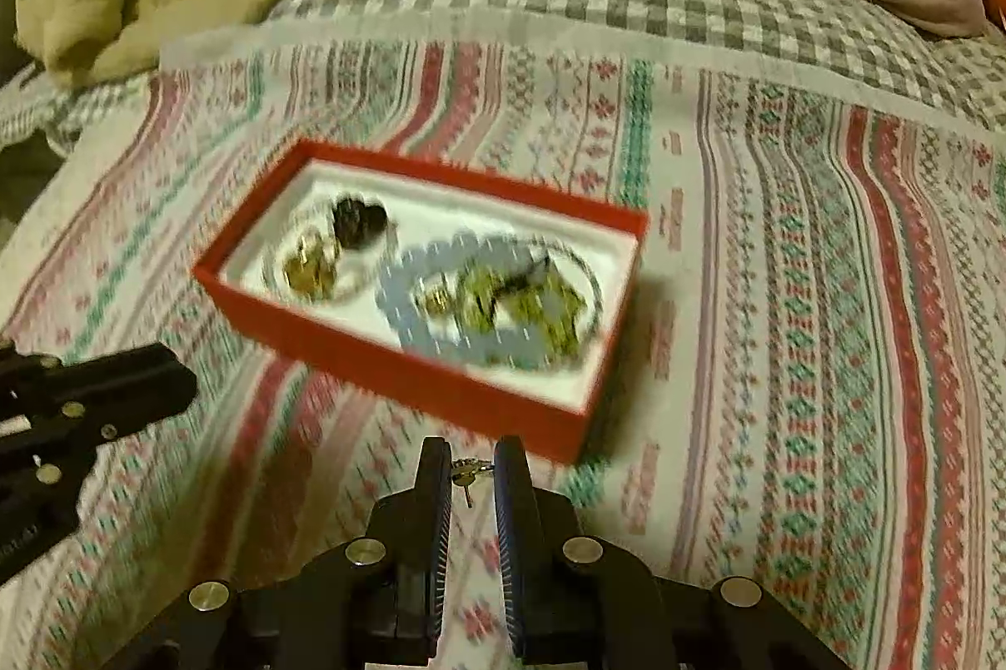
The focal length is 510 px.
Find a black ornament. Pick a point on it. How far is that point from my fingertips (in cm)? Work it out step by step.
Where the fingertips would meet: pixel (478, 462), depth ≈ 12.9 cm
Black ornament: pixel (358, 222), depth ≈ 22.1 cm
Forward = object depth − fingertip depth = 22.1 − 12.9 = 9.2 cm
Right of the fingertips ≈ -5.2 cm
Down from the fingertips ≈ -8.0 cm
Straight-line distance = √(forward² + right² + down²) = √(9.2² + (-5.2)² + (-8.0)²) = 13.3 cm
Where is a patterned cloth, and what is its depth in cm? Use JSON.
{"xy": [835, 260], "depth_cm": 22.7}
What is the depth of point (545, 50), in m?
0.32
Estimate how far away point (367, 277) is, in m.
0.22
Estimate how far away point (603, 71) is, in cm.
30.8
